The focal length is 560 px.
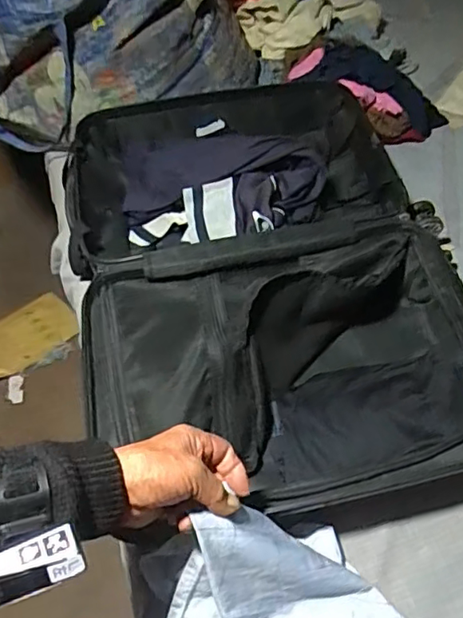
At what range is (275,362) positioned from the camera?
30.06 inches

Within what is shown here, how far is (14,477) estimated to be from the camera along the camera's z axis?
410 mm

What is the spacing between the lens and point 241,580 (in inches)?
20.29

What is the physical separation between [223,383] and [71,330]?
1.121 metres

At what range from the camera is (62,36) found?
966 millimetres

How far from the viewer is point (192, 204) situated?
91.0 centimetres

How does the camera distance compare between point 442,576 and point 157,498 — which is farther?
point 442,576

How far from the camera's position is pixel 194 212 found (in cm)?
90.8

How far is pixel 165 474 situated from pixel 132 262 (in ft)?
1.300

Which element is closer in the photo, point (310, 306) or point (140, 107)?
point (310, 306)

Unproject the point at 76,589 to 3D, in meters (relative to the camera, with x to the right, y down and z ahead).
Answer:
(-0.346, 0.635, 1.280)

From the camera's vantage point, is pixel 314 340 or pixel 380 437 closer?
pixel 380 437

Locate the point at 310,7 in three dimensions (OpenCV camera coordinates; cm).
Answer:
(17.0, -63.7, 118.5)

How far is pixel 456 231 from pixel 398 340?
29.6 centimetres

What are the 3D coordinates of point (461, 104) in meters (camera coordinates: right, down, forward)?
(0.488, -0.430, 1.146)

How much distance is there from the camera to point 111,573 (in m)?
1.297

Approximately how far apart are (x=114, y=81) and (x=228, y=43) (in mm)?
244

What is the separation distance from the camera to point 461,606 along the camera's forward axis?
57.5 centimetres

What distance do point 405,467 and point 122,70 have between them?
32.07 inches

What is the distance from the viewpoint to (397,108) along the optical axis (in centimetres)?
107.6

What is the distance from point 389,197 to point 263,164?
8.51 inches

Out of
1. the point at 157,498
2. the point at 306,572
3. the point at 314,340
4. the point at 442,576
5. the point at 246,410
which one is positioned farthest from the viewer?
the point at 314,340

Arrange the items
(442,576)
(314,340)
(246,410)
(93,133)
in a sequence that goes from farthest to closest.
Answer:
(93,133) → (314,340) → (246,410) → (442,576)
